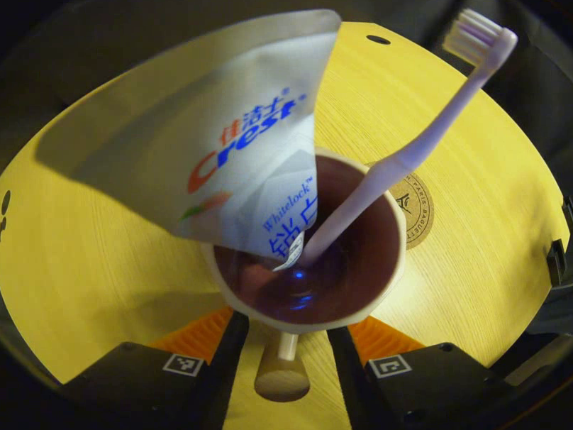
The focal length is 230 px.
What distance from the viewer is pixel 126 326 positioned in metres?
0.14

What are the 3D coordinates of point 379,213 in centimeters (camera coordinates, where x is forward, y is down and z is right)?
(9.6, 0.0, 4.1)

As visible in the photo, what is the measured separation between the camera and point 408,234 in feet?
0.59

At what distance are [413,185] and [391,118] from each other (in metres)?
0.10

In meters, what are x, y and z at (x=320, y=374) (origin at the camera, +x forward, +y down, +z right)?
(0.141, 0.148, 0.027)

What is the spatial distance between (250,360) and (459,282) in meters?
0.20

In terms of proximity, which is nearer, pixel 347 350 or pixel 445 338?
pixel 347 350

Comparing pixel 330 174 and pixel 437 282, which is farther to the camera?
pixel 437 282

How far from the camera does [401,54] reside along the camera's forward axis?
287mm

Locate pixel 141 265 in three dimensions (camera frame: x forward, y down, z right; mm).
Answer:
(165, 51, -126)

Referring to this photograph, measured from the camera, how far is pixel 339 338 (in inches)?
3.87

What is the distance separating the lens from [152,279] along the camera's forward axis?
6.39 inches

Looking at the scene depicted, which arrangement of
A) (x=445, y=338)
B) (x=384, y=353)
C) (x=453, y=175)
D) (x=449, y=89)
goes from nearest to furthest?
(x=384, y=353) < (x=445, y=338) < (x=453, y=175) < (x=449, y=89)

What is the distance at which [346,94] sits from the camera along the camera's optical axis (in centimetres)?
23.4

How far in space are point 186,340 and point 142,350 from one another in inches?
1.00

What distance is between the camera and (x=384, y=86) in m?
0.24

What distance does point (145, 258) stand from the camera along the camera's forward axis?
0.550 ft

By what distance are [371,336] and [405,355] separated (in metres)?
0.03

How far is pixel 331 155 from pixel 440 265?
168 millimetres

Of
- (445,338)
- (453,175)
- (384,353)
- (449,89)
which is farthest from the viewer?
(449,89)

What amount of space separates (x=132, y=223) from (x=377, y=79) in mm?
362

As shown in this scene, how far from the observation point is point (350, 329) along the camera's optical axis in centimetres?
10.4

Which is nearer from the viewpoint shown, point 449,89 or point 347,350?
point 347,350
